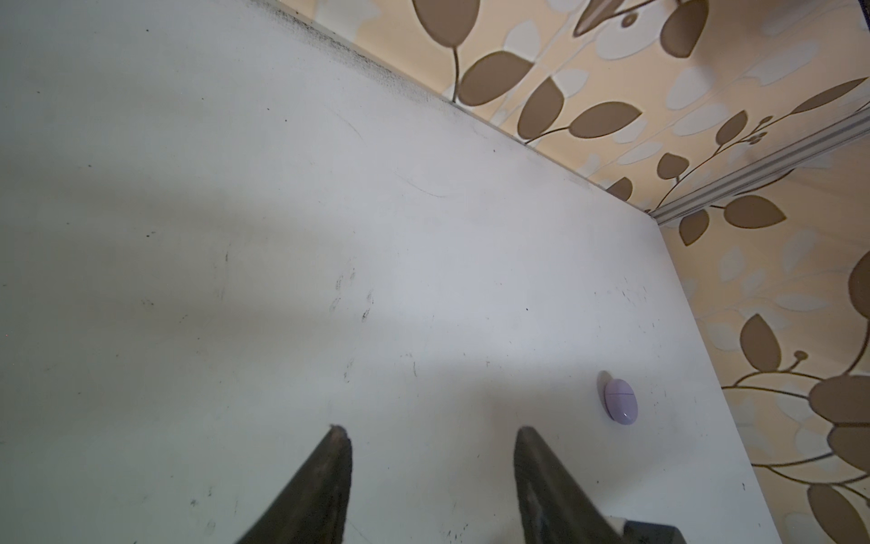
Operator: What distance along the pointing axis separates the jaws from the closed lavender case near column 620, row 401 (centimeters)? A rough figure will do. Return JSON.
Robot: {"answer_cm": 19}
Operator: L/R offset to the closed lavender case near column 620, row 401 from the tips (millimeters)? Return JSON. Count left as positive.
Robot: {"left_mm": -224}
